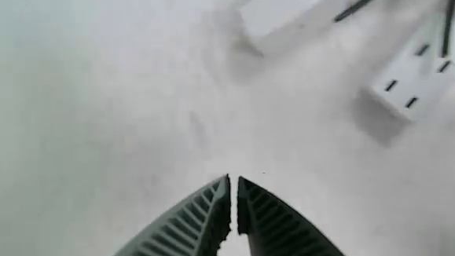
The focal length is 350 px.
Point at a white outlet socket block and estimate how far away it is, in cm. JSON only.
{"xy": [409, 85], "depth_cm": 17.2}
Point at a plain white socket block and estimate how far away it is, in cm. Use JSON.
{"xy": [301, 5], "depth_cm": 16.0}
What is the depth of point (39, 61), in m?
0.210
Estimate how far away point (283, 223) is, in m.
0.103
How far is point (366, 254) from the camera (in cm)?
18.7
